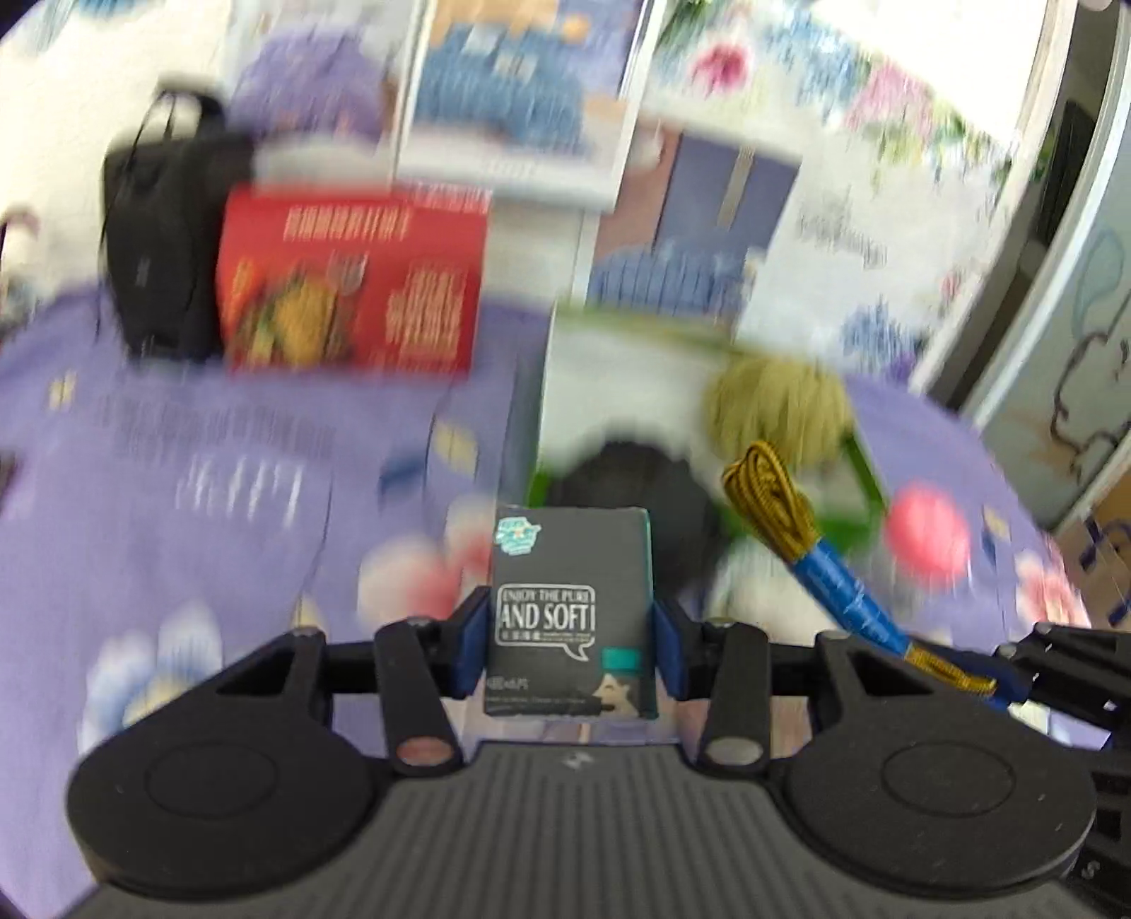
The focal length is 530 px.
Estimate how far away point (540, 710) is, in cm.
12.2
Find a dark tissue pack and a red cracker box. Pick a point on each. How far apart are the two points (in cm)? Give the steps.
Dark tissue pack: pixel (571, 572), depth ≈ 13.8 cm
Red cracker box: pixel (371, 278), depth ≈ 37.8 cm
Offset in the image plane ≈ 24.5 cm
Depth offset = 37.8 - 13.8 = 24.0 cm
Distance = sqrt(offset in the image plane^2 + depth offset^2) = sqrt(24.5^2 + 24.0^2) = 34.3 cm
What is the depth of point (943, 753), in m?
0.050
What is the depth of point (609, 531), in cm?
14.5
